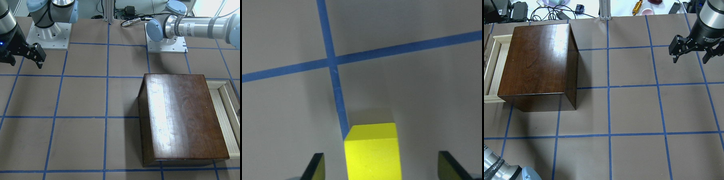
- depth order the surface at (x=323, y=176) vs the surface at (x=272, y=173) - farther: surface at (x=272, y=173)
- farther target (the surface at (x=261, y=15), the yellow block located at (x=372, y=157)): surface at (x=261, y=15)
- depth to the surface at (x=409, y=147) (m): 0.210
- measured distance the yellow block located at (x=372, y=157) to the surface at (x=272, y=173) (m): 0.148
- the surface at (x=299, y=50) camera range (m): 0.216
- camera range to the surface at (x=436, y=168) (m): 0.208
- the surface at (x=389, y=65) distance from lens (m): 0.205
